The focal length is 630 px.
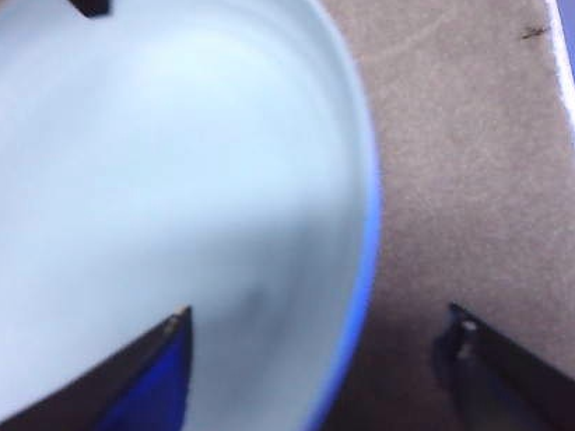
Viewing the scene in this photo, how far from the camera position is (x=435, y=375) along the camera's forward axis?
0.790 feet

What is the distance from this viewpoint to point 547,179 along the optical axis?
230mm

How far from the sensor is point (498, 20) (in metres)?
0.249

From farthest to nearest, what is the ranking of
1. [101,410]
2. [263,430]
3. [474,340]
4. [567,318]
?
[567,318]
[263,430]
[474,340]
[101,410]

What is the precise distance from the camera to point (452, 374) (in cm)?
12.3

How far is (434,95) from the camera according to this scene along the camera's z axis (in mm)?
258

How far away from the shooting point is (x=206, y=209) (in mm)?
189

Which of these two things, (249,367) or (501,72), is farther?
(501,72)

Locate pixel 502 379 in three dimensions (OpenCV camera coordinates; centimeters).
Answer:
(3.3, 2.6, 9.8)

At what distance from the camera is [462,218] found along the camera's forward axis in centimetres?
24.5

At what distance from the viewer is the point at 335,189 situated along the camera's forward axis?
0.167 metres

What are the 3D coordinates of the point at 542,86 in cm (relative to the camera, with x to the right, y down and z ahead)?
(9.7, -4.9, 23.6)

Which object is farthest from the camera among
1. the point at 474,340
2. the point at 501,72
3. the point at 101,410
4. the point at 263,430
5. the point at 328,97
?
the point at 501,72

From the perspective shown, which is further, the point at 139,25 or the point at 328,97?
the point at 139,25

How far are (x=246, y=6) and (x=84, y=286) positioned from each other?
9.8 cm

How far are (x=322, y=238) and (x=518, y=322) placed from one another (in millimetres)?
103

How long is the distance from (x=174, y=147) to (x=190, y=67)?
2.5 cm

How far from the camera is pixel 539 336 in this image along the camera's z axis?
0.224 metres

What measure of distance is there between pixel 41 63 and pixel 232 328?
0.368 ft

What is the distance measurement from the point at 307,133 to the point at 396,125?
99 millimetres

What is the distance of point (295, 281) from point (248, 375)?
2.7cm

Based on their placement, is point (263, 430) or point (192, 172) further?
point (192, 172)

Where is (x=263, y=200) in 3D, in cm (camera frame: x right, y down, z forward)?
(-0.7, -0.4, 18.0)
